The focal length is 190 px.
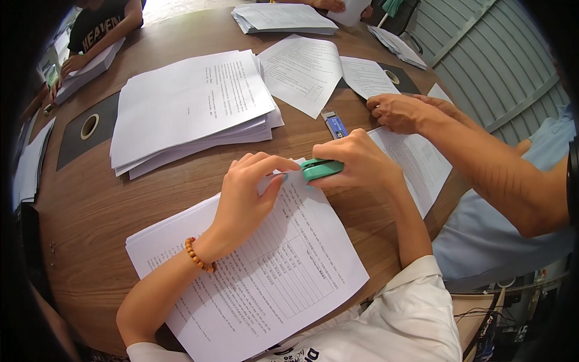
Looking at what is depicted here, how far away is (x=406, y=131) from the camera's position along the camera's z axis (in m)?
0.29

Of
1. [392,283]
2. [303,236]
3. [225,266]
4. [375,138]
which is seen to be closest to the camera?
[225,266]

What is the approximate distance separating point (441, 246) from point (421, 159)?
0.23 m

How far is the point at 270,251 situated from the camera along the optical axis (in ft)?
0.73

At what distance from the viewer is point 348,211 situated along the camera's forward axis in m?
0.31

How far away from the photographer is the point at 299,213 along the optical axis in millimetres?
249

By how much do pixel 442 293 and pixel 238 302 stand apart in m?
0.28

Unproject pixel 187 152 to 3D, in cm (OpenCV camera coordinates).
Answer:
(-17.3, -4.8, 25.3)

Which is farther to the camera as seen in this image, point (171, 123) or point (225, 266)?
point (171, 123)

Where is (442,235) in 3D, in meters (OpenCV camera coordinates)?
(0.320, 0.115, 0.305)

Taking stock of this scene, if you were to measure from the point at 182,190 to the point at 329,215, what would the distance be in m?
0.22

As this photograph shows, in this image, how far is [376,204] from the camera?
0.32 m

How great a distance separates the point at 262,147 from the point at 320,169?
119 millimetres

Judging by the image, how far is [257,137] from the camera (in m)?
0.29

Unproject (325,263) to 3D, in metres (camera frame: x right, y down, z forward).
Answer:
(0.039, 0.109, 0.235)

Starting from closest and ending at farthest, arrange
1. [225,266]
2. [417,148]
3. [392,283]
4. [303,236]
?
[225,266], [303,236], [392,283], [417,148]

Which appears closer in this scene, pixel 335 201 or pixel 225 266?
pixel 225 266

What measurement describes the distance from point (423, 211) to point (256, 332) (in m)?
0.39

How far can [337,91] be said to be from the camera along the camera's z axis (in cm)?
39.4

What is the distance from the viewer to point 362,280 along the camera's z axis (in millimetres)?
239

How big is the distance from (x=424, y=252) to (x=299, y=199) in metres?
0.23

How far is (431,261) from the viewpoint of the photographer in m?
0.23

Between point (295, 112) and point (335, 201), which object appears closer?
point (335, 201)
